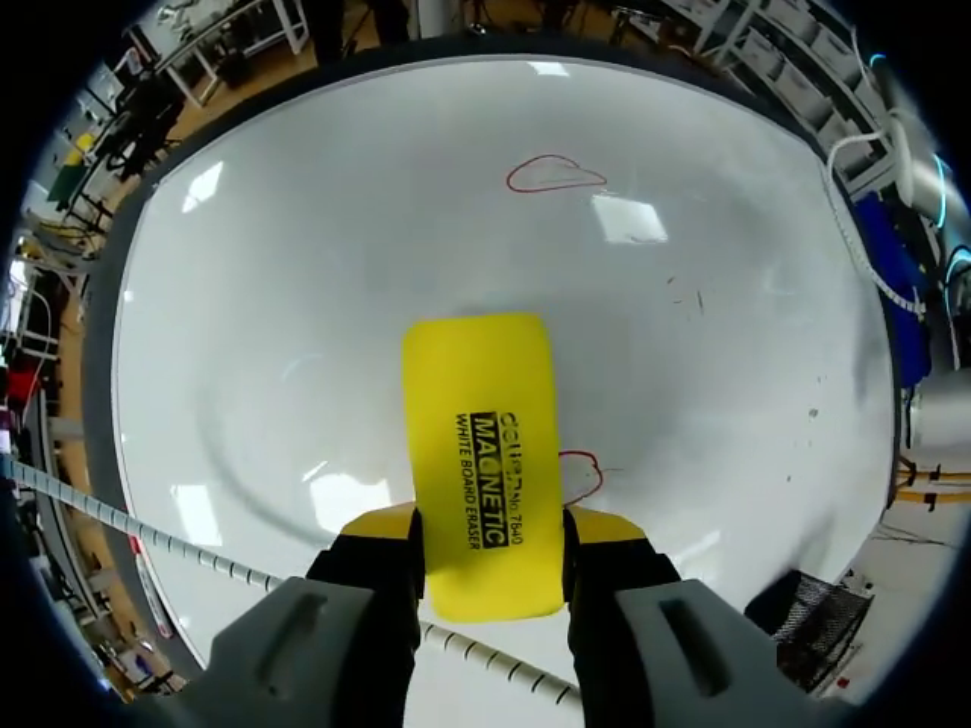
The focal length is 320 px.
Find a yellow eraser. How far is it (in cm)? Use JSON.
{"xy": [480, 395], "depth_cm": 9.8}
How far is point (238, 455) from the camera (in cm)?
12.7
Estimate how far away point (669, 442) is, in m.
0.140
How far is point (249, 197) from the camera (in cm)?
14.4
